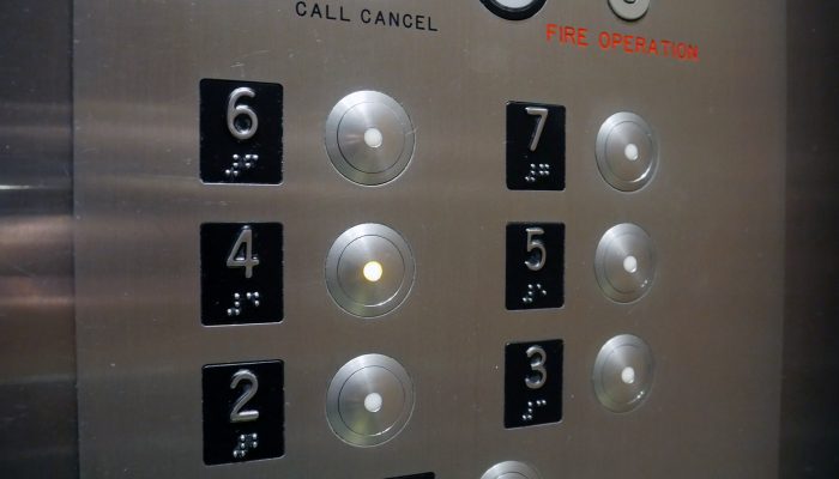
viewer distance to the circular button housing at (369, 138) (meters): 0.269
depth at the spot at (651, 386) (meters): 0.317
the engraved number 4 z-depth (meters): 0.257
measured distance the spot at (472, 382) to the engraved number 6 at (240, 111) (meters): 0.120
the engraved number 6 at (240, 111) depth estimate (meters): 0.257
